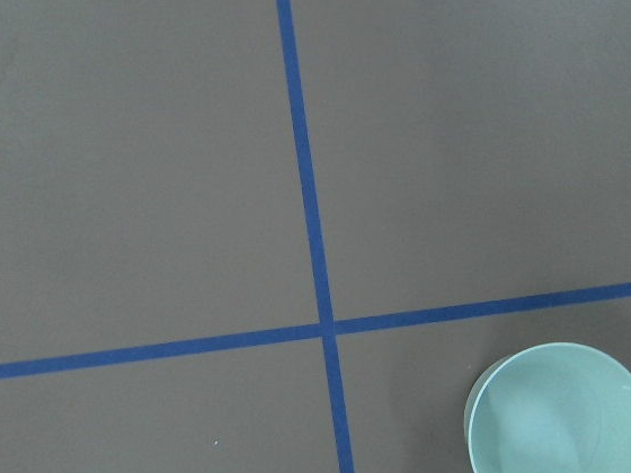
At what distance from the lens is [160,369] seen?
37.9 cm

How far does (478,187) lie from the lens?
390 mm

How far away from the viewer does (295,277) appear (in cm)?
38.4

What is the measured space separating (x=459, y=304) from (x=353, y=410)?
110mm

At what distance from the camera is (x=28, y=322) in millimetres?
379

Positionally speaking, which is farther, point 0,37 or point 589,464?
point 0,37

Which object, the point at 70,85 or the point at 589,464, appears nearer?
the point at 589,464

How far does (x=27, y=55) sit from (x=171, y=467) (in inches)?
12.61

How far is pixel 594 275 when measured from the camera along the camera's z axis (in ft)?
1.272

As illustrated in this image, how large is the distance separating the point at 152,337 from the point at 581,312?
317mm

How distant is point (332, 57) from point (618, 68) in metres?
0.217

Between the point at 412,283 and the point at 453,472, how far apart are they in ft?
0.465

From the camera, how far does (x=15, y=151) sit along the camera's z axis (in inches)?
15.15

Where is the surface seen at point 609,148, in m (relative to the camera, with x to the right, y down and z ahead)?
(0.221, -0.067, 0.393)

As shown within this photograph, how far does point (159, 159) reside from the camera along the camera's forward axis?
0.387m

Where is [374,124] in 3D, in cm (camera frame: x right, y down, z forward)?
(4.4, -8.4, 39.1)

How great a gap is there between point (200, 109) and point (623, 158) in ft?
1.048

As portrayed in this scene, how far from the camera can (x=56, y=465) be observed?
1.229 feet

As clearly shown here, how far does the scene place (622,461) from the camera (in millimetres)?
346

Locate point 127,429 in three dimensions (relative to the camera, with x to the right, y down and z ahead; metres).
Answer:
(-0.136, 0.140, 0.376)
